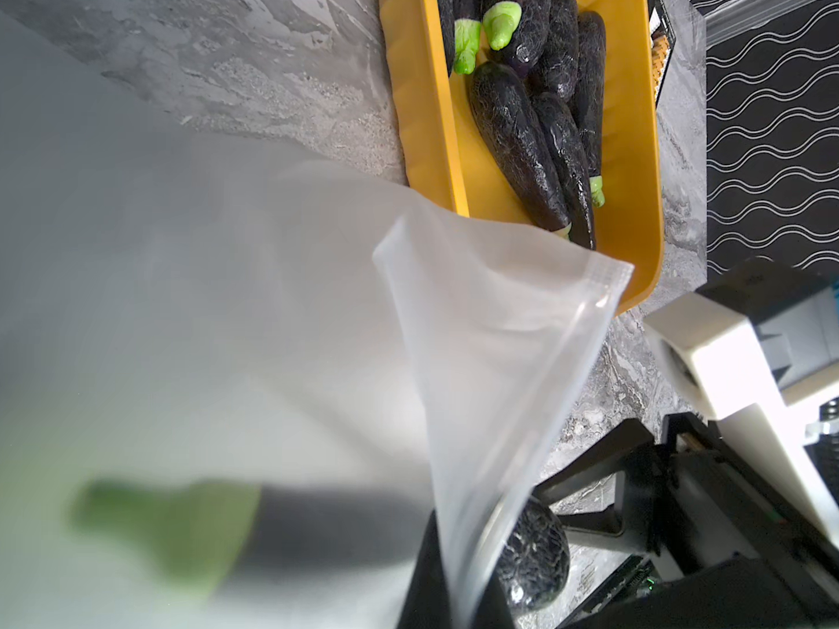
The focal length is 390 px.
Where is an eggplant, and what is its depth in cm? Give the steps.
Position in the image: (504, 112)
Opposite edges: (496, 161), (545, 141)
Size in pixels = sqrt((545 - 496)**2 + (161 - 141)**2) = 53 px
Real size ~ 3.9 cm
Depth = focal length * real size / size in pixels = 390 * 3.9 / 53 = 28.7 cm
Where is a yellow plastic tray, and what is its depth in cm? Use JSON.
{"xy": [453, 173], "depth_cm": 20.1}
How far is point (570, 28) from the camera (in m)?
0.31
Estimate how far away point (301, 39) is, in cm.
21.8
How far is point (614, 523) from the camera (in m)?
0.20
